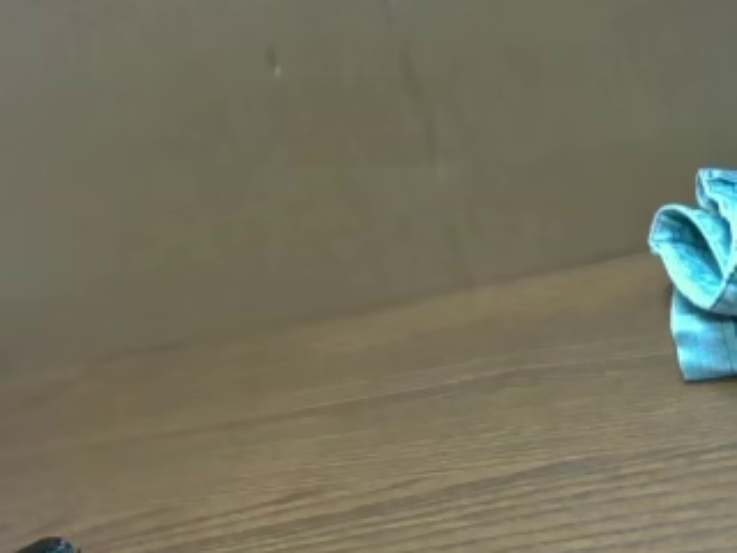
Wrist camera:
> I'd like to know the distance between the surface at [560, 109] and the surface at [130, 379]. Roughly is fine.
45 centimeters.
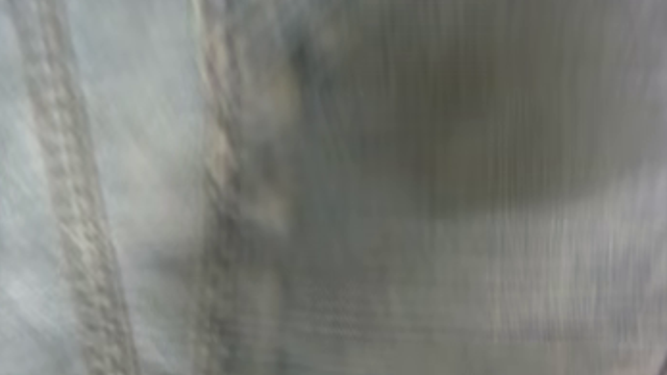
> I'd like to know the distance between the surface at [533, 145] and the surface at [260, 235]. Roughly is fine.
9 centimeters.
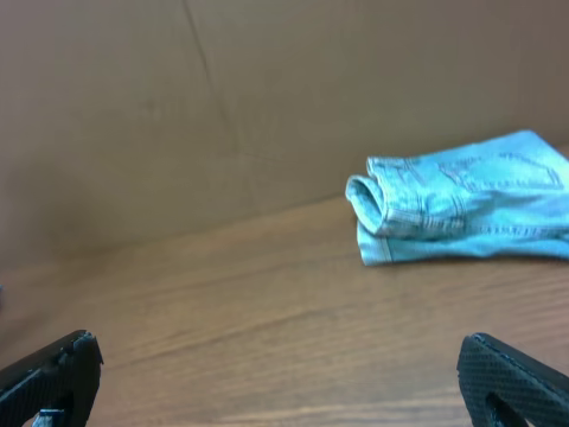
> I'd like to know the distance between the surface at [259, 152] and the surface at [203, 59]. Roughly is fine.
16 centimeters.
